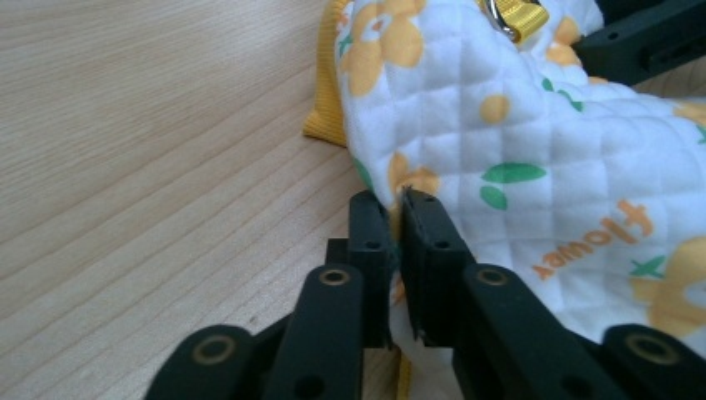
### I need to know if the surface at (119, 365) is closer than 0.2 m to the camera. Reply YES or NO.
YES

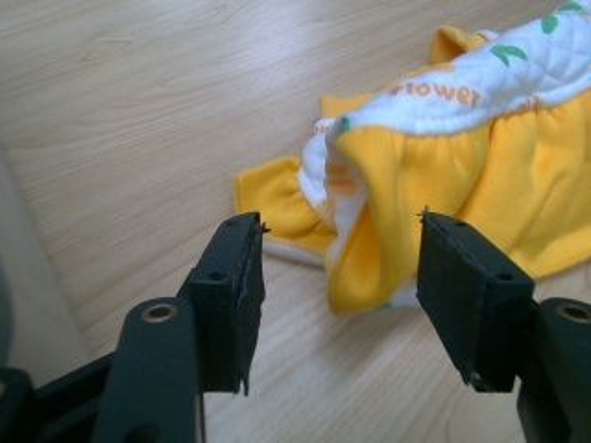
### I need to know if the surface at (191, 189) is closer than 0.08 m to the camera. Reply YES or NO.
NO

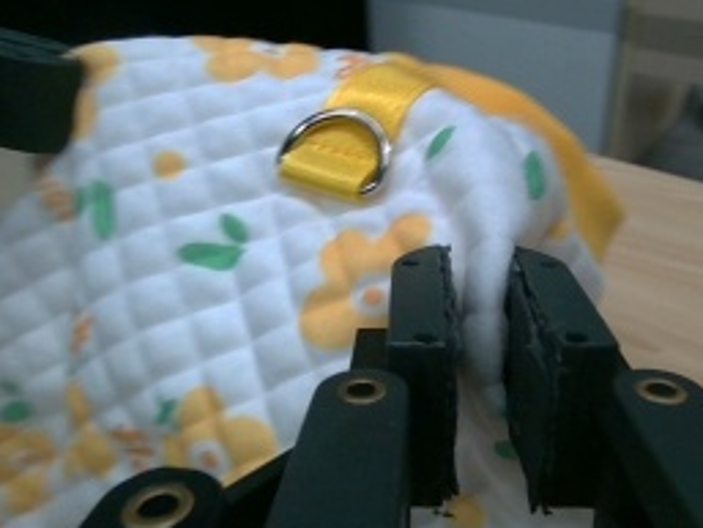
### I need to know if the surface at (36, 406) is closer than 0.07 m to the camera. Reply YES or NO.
NO

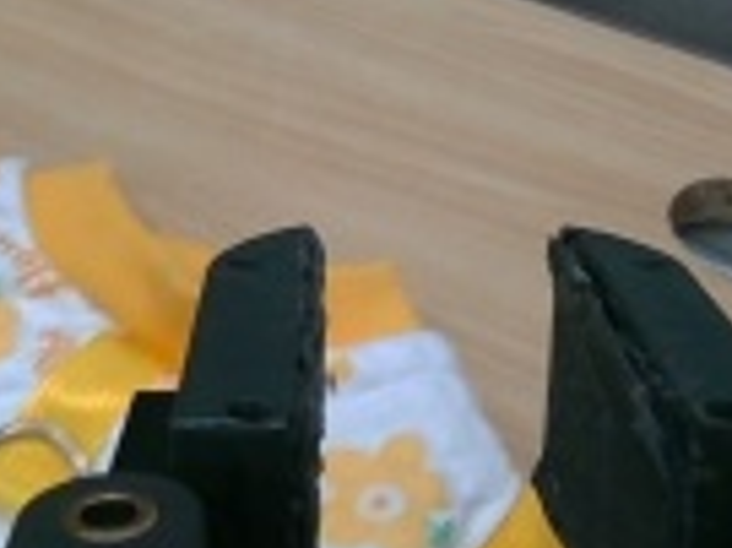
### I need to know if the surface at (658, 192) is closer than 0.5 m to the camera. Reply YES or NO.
YES

